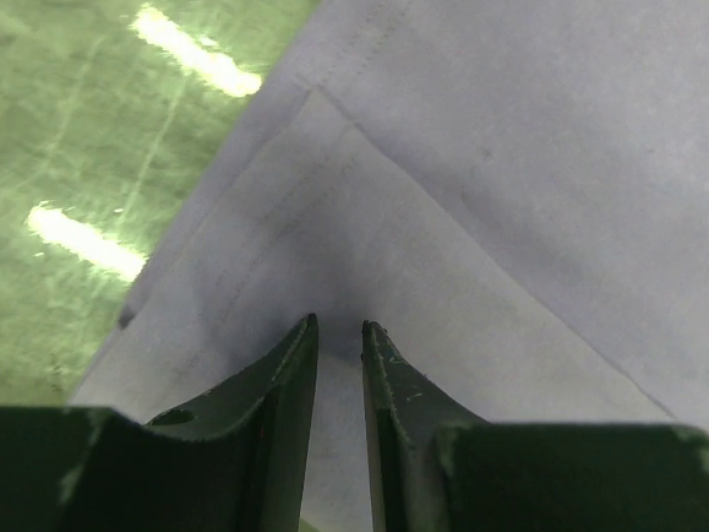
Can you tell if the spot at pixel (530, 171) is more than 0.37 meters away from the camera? no
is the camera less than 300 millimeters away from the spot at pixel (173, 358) yes
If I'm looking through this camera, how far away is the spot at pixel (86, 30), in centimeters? 12.3 centimeters
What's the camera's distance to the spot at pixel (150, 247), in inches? 5.5 inches
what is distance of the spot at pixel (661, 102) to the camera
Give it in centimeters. 15.8 centimeters
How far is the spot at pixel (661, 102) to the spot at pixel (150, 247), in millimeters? 170 millimeters
